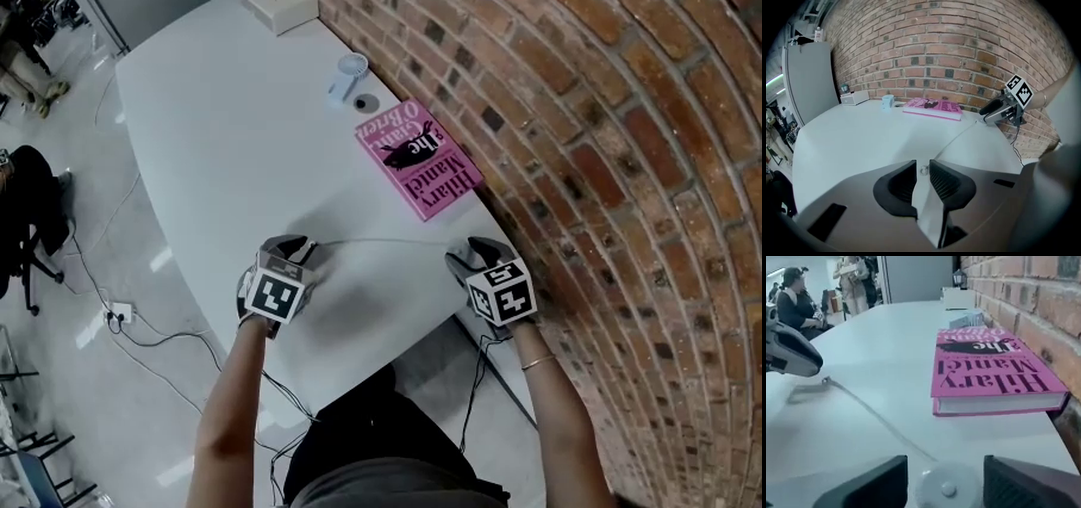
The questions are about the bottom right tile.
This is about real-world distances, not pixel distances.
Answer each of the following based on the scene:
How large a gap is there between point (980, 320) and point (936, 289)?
0.838 meters

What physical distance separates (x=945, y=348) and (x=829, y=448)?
21.5cm

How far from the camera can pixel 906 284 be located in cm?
112.1

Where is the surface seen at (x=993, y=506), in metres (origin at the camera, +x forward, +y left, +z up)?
(0.072, -0.036, -0.068)

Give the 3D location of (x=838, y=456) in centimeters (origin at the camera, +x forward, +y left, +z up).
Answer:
(15.7, 8.8, -7.6)

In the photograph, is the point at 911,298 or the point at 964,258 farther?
the point at 911,298

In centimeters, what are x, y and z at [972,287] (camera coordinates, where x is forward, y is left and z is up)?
(69.1, -22.5, 45.1)

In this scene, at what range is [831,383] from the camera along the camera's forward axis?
27.7 centimetres

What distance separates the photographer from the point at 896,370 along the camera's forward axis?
0.288m

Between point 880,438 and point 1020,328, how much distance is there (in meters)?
0.298

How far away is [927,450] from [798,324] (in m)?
1.728

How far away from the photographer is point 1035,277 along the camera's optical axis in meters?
0.195

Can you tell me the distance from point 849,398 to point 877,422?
0.250 ft

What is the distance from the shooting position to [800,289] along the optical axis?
52.49 inches

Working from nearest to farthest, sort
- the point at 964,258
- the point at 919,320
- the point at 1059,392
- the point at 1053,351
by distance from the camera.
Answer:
the point at 1059,392, the point at 1053,351, the point at 919,320, the point at 964,258

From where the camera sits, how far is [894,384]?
0.252m

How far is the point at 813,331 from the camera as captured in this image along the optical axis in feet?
4.768

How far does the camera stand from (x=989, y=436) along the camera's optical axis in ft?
0.508

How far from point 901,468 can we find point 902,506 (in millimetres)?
28

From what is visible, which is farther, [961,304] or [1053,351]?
[961,304]

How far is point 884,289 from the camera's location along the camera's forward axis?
45.45 inches

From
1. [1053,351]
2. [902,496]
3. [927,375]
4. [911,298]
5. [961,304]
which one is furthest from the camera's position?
[911,298]
